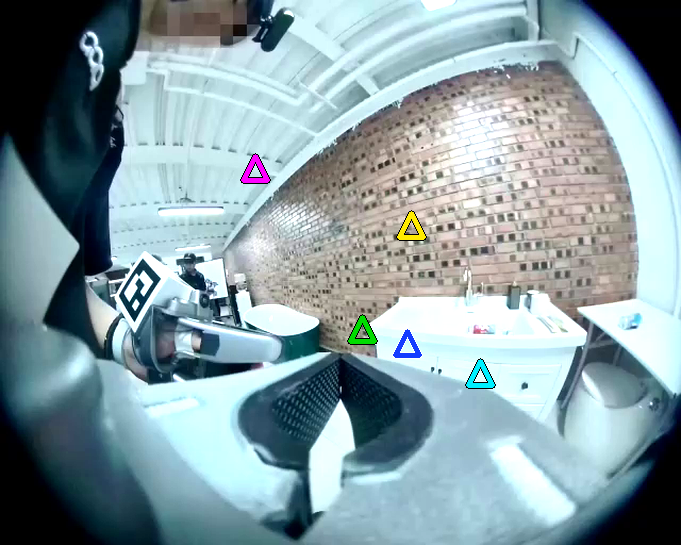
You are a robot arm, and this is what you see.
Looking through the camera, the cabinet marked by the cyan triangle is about 0.5 metres away.
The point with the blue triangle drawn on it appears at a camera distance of 0.7 metres.
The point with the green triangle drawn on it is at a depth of 1.5 metres.
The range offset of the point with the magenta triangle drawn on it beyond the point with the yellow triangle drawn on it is 0.8 metres.
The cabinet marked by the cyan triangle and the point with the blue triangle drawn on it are 0.4 metres apart.
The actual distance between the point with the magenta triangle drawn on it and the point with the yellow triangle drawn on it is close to 2.2 metres.
